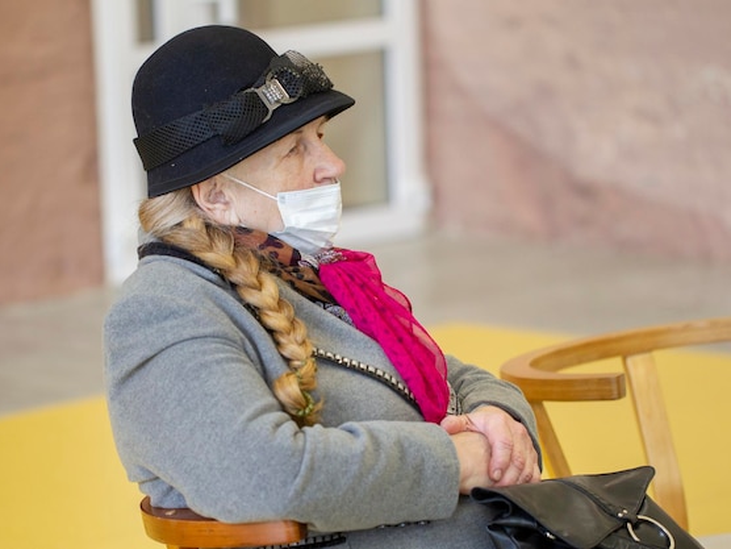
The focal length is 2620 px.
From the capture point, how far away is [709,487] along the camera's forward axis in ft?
22.7

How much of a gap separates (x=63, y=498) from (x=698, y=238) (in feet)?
20.1

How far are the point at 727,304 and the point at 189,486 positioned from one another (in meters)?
7.91

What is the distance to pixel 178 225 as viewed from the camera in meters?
3.69

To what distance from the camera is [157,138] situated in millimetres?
3637

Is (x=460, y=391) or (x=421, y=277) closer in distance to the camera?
(x=460, y=391)

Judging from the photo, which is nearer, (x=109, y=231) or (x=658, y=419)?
(x=658, y=419)

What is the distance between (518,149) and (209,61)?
10.3 m

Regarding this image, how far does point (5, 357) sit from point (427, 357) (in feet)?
21.7

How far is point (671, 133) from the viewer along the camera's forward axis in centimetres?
1265

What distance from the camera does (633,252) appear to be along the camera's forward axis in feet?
43.2

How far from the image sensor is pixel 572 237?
13.6m

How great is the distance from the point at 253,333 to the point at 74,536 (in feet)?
10.3

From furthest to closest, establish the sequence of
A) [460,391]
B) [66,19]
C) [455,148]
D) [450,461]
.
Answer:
[455,148] → [66,19] → [460,391] → [450,461]

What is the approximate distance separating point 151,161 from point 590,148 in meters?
9.70

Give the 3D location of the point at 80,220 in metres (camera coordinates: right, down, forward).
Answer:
(-1.32, -0.25, 12.15)

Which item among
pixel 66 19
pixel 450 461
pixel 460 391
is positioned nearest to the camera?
pixel 450 461

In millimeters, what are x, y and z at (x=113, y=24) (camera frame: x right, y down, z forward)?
(-1157, -1148, 12025)

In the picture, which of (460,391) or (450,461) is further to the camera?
(460,391)

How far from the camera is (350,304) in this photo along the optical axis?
150 inches

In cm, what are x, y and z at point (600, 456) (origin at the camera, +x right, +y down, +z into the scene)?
(65, 50, 719)

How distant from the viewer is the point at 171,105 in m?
3.62

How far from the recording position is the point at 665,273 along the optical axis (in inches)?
481
